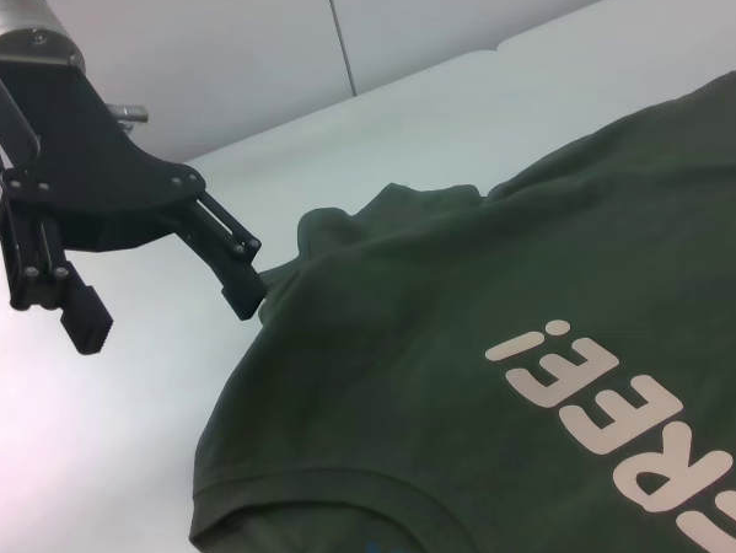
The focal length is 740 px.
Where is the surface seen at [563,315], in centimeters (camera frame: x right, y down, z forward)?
(11.3, 2.2, 43.3)

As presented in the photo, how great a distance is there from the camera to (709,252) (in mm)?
446

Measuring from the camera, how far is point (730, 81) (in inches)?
24.23

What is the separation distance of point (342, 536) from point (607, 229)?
0.874 feet

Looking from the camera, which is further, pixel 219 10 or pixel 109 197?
pixel 219 10

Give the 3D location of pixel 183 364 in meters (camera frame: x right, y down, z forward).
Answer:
(-0.119, 0.057, 0.484)

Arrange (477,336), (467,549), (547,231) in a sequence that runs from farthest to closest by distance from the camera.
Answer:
(547,231) → (477,336) → (467,549)

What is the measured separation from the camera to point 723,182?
1.639 ft

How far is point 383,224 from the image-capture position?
55.5cm

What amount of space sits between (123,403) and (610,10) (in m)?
0.661

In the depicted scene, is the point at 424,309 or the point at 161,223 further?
the point at 424,309

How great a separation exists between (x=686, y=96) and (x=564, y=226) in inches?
8.34

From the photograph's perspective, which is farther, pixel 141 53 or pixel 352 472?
pixel 141 53

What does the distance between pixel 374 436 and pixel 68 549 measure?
0.163m

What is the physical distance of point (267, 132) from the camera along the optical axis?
0.788 m

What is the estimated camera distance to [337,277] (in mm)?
481

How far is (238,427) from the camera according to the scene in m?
0.408

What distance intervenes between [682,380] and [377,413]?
15.5 centimetres

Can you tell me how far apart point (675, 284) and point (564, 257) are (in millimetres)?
67

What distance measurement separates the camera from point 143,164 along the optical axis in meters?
0.351

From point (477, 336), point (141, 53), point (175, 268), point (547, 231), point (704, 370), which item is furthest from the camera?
point (141, 53)

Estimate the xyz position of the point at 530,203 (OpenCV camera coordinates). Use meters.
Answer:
(0.109, -0.049, 0.504)

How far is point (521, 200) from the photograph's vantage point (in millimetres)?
506
